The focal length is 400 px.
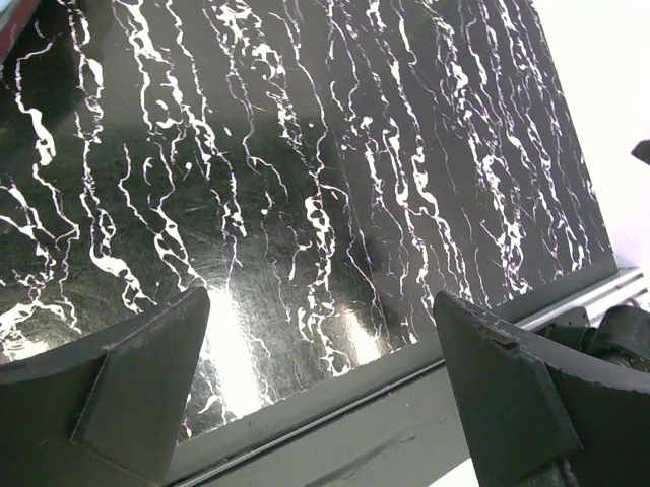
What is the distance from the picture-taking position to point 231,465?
0.379 m

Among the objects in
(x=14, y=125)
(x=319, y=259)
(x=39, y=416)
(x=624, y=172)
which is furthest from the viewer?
(x=624, y=172)

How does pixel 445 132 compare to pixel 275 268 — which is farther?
pixel 445 132

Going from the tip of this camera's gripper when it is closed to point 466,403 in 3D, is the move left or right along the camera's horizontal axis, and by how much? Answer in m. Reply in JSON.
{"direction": "right", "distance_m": 0.044}

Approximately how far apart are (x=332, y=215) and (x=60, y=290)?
0.281 meters

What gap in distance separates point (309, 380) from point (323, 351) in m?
0.035

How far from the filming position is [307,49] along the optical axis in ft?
1.610

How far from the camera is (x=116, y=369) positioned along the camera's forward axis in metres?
0.085

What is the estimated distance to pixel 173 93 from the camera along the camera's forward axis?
40.8 centimetres

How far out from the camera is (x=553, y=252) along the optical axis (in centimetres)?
63.9

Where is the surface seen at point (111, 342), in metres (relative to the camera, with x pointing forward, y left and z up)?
(0.090, 0.049, -0.022)

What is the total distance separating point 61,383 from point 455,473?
529mm

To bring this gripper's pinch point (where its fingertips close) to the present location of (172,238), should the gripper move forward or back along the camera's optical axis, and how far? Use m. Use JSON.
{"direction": "forward", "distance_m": 0.236}

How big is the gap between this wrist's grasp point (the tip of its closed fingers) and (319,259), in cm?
30.3

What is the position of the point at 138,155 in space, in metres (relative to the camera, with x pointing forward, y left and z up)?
(0.384, 0.183, 0.089)

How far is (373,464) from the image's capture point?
0.439 metres

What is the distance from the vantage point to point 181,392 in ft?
0.403

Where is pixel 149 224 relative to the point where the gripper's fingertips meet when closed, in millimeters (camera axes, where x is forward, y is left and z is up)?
(229, 168, 41)

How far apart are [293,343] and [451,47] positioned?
508 mm

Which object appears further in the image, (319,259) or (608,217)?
(608,217)

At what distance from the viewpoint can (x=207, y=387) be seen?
37.9cm

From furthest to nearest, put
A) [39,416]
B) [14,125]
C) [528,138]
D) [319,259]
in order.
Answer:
[528,138], [319,259], [14,125], [39,416]

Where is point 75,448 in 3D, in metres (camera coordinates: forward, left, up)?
(0.073, 0.046, -0.037)

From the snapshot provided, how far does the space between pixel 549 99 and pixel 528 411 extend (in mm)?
777

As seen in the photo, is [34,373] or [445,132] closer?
[34,373]

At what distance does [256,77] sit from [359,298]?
28.3 centimetres

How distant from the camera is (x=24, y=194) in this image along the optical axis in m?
0.338
